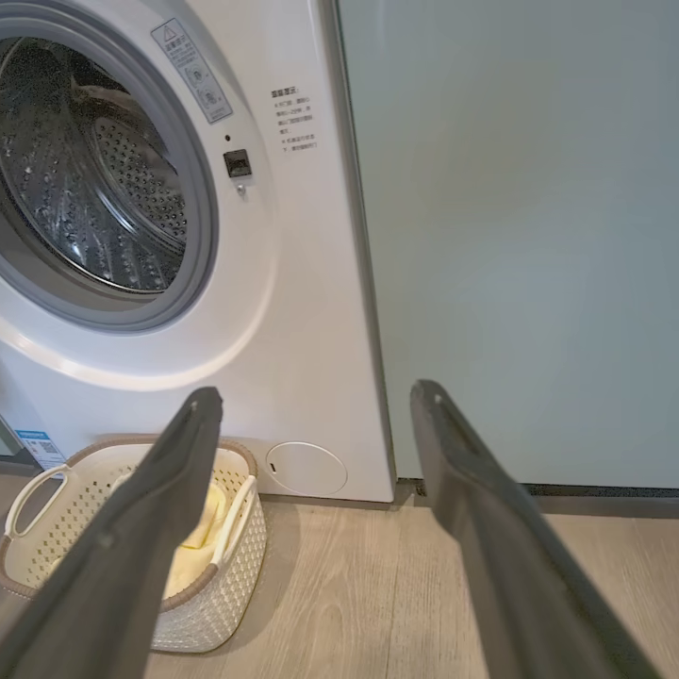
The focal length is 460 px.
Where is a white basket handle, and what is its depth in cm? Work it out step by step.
Position in the image: (229, 534)
Edge pixels: (218, 564), (253, 475)
Apparent size = √((253 − 218)² + (564 − 475)²) = 96 px
Real size ≈ 10.0 cm
Distance = focal length × real size / apparent size = 460 × 10.0 / 96 = 47.9 cm
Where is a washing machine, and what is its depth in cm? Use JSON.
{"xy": [61, 204], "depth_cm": 58.8}
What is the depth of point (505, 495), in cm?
7.1
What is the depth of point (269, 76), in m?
0.340
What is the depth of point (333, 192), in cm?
38.2
